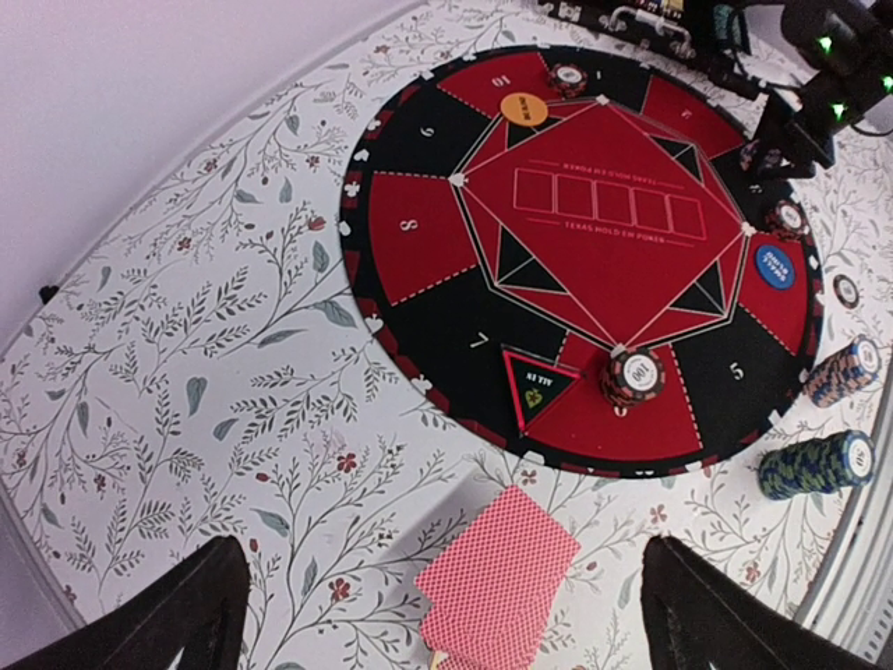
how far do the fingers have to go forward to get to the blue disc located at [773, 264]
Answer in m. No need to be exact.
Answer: 0.31 metres in the pointing direction.
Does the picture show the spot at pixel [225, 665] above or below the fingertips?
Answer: The spot at pixel [225, 665] appears below the fingertips in the picture.
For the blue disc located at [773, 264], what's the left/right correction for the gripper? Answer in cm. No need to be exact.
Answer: 32 centimetres right, approximately.
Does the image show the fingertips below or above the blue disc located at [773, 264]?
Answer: In the image, the fingertips are below the blue disc located at [773, 264].
